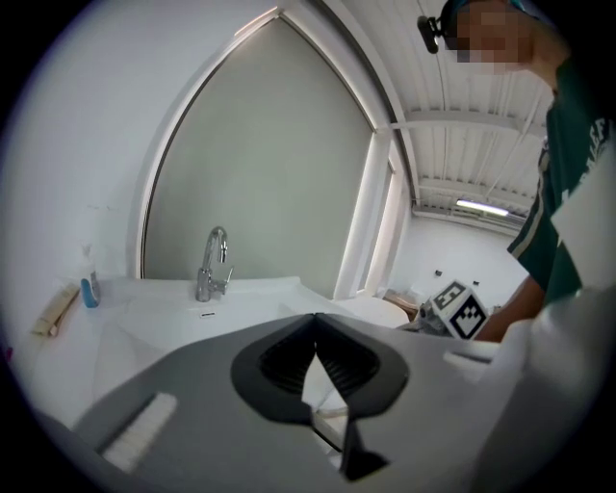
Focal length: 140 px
Less than 47 inches from the camera: is that where the spot at pixel column 213, row 164 is? (Y/N) Y
Less than 100 inches from the camera: is that where the spot at pixel column 400, row 283 is? (Y/N) N
Less than 100 inches from the camera: is that where the spot at pixel column 384, row 163 is? (Y/N) Y
Less than 20 inches from the camera: is that where the spot at pixel column 240, row 215 is? (Y/N) N
Less than 30 inches from the camera: is that where the spot at pixel column 283, row 298 is? (Y/N) Y
Less than 40 inches from the camera: is that where the spot at pixel column 271, row 141 is? (Y/N) Y
How far does the camera sit from the spot at pixel column 395, row 205? Report lengths in inches. The distance between the lens and the spot at pixel column 395, row 205 is 85.4 inches.
